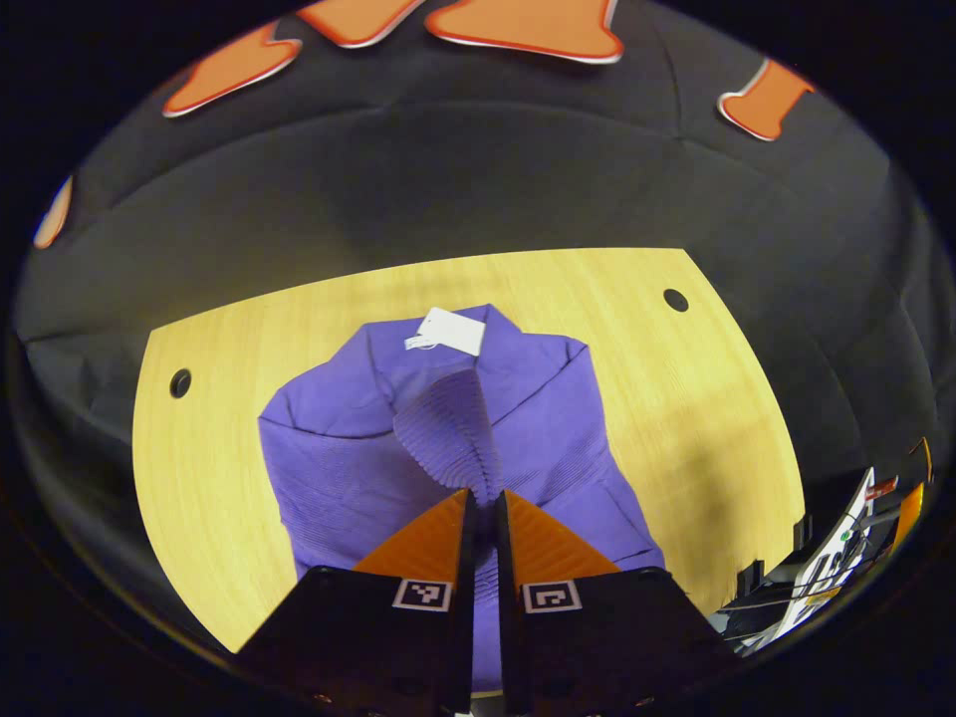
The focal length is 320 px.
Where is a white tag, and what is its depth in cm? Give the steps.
Location: (450, 330)
Endpoints: (423, 321), (481, 340)
Size in pixels = √((481 − 423)² + (340 − 321)²) = 61 px
Physical size ≈ 7.8 cm
Distance from the camera = focal length × physical size / size in pixels = 320 × 7.8 / 61 = 40.9 cm
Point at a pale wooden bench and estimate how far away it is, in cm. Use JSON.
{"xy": [707, 417], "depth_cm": 36.4}
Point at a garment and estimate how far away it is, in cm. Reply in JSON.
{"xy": [367, 448], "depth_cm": 30.4}
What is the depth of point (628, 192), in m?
0.337
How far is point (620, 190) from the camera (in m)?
0.332
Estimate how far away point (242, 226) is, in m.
0.253
